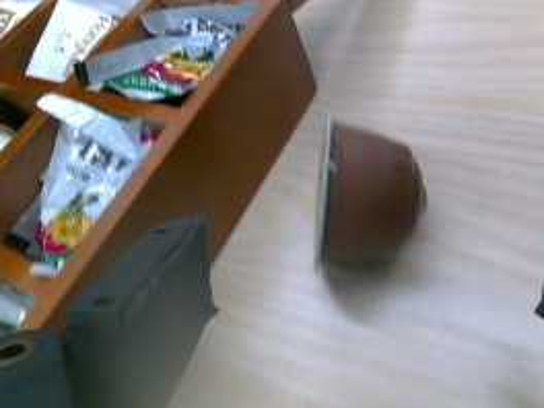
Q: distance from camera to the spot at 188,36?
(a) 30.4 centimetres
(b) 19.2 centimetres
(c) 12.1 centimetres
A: b
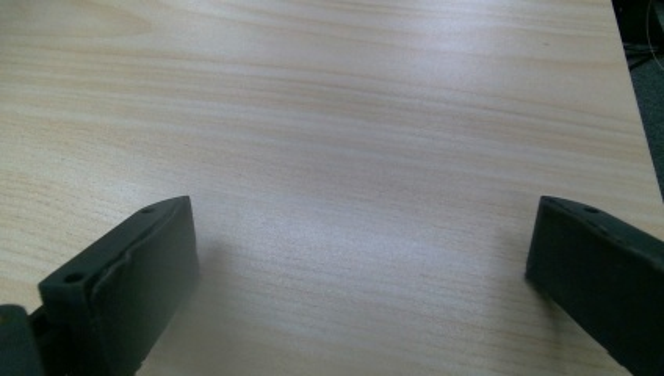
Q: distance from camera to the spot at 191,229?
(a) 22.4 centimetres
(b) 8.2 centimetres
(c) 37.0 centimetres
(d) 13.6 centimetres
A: b
